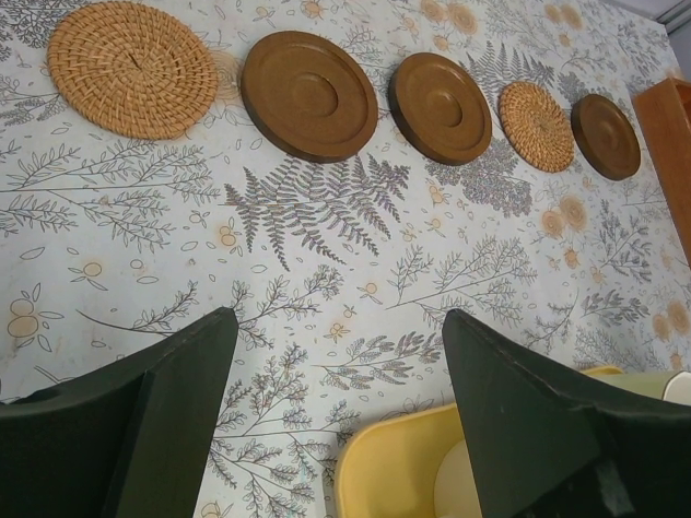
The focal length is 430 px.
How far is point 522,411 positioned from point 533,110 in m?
0.443

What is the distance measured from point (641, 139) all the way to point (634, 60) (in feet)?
0.476

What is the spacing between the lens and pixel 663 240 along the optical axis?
19.76 inches

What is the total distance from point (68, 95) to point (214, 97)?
8.8 centimetres

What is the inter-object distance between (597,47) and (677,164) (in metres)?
0.190

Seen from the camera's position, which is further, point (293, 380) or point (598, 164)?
point (598, 164)

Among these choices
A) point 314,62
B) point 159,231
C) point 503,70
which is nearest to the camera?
point 159,231

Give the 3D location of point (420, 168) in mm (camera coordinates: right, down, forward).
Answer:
(64, -77, 364)

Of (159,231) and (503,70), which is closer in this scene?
(159,231)

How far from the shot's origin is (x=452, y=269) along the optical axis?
34.8 centimetres

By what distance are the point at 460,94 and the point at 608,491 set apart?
0.396 meters

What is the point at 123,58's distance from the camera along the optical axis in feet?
0.895

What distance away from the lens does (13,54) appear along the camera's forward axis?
0.822 ft

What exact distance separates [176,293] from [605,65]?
61.5cm

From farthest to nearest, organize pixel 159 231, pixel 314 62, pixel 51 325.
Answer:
1. pixel 314 62
2. pixel 159 231
3. pixel 51 325

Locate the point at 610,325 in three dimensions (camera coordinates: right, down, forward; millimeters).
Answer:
(263, 66, 415)

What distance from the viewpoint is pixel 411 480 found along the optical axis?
0.277 m

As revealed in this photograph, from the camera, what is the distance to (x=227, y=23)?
1.056 feet

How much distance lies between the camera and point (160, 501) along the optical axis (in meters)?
0.090

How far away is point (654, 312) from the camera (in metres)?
0.453

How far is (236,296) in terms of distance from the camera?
26.6cm

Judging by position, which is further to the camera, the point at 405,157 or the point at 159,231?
the point at 405,157

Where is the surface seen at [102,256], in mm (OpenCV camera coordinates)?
(-137, -2, 240)
